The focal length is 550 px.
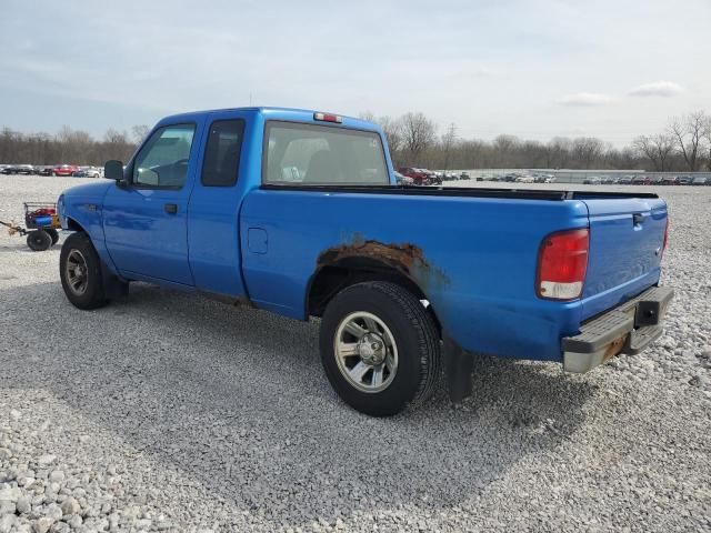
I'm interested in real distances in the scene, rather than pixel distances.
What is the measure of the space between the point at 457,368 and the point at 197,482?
5.21 ft

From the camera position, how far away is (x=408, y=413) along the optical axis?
3.57 metres

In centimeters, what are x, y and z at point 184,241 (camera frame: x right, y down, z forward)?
(-144, -21, 466)

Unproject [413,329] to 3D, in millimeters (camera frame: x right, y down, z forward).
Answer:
(348, 374, 3293)

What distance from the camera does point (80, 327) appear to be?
5.37 metres

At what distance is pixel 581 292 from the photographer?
2.87m

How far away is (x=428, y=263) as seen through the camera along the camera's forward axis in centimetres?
319

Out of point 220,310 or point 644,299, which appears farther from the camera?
point 220,310

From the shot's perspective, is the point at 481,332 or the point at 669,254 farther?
the point at 669,254

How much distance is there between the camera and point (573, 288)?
2.81 meters

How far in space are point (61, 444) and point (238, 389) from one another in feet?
3.92

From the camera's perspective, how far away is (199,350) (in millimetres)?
4816

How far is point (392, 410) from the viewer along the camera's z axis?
3.47 metres

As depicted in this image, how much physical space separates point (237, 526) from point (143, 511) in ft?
1.54

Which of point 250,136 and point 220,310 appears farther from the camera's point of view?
point 220,310

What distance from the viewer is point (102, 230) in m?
5.61

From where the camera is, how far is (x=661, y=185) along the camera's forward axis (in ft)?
211

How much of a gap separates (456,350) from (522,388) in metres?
1.10

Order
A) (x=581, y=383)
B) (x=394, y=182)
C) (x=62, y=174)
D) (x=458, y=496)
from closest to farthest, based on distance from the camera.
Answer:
(x=458, y=496) → (x=581, y=383) → (x=394, y=182) → (x=62, y=174)

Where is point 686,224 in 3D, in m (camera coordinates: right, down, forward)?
(9.98, -1.26, 16.67)

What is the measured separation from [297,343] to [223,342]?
2.19ft

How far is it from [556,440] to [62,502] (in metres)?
2.72

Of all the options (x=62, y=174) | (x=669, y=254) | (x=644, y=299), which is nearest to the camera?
(x=644, y=299)
